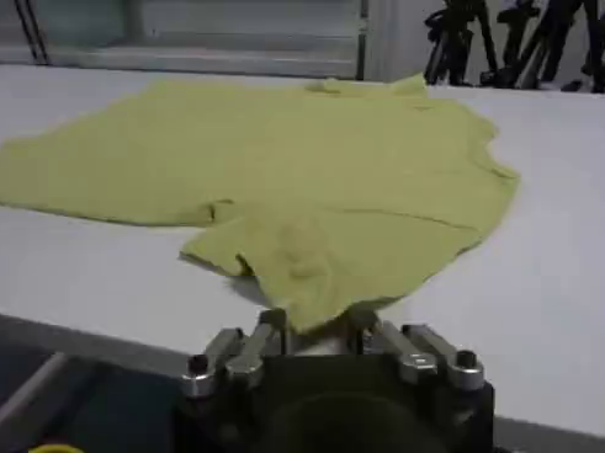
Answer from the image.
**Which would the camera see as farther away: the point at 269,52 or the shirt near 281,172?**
the point at 269,52

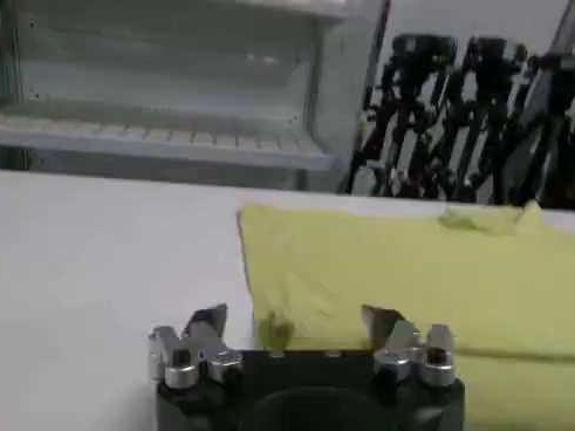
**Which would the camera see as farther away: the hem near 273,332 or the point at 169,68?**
the point at 169,68

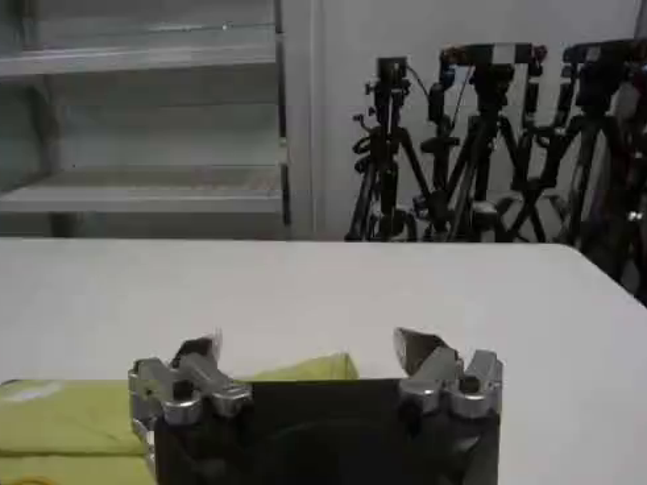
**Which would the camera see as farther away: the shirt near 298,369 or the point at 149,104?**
the point at 149,104

